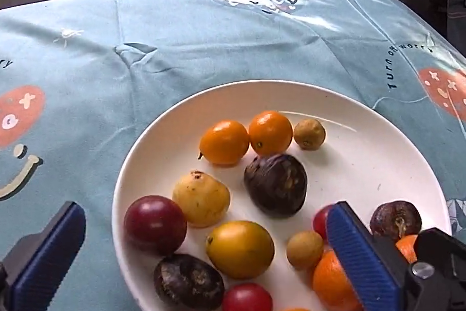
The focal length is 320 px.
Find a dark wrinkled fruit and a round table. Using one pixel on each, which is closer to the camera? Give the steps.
Dark wrinkled fruit: pixel (275, 184), depth ≈ 20.6 cm
Round table: pixel (112, 47), depth ≈ 35.2 cm
Comparison: 20.6 < 35.2
Closer: dark wrinkled fruit
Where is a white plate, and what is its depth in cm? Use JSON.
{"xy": [385, 139], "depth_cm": 25.4}
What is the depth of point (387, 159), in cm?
24.7
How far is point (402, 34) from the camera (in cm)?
41.2
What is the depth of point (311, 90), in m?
0.29
